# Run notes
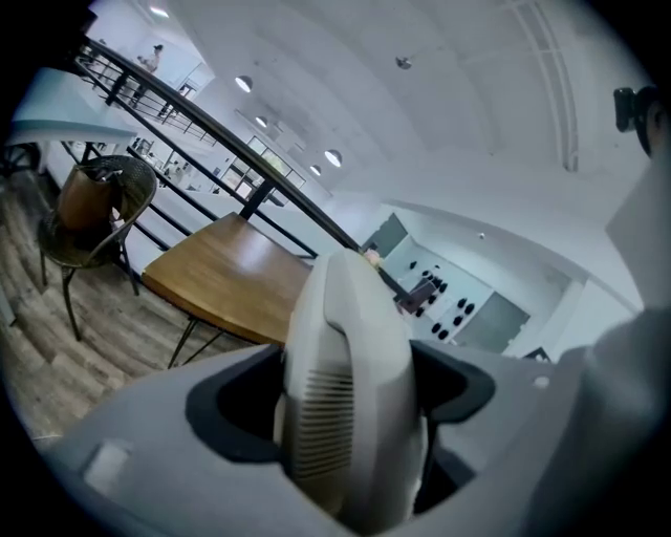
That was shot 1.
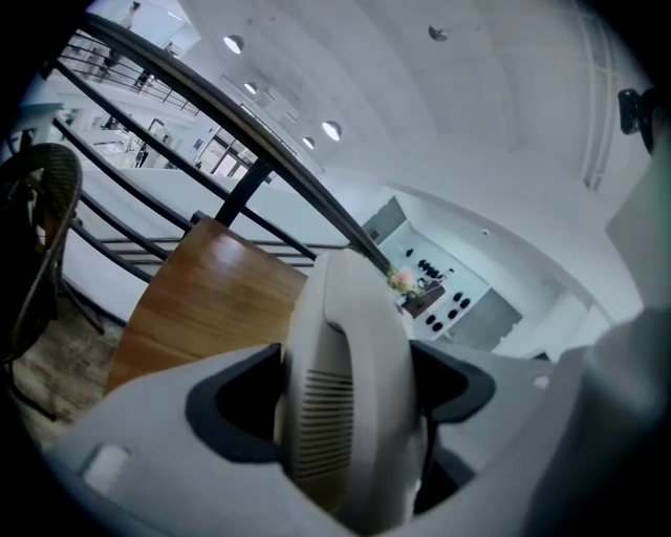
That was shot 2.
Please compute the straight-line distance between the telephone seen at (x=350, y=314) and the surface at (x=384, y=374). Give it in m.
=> 0.04
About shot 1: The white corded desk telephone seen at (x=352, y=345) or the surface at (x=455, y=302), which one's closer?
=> white corded desk telephone seen at (x=352, y=345)
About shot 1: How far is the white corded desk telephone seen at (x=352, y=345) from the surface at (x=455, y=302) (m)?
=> 4.72
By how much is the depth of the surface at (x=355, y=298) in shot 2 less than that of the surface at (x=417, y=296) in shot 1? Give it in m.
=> 1.92
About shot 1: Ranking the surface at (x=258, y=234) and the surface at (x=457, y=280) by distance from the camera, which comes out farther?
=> surface at (x=457, y=280)
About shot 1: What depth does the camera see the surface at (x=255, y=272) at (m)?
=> 0.62
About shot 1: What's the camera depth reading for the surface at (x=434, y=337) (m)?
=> 3.55
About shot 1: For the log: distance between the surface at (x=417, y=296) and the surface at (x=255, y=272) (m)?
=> 2.02
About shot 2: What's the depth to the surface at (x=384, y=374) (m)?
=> 0.07
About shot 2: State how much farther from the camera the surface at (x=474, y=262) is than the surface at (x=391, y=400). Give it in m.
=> 3.32
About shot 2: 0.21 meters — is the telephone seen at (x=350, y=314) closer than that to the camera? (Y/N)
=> Y.
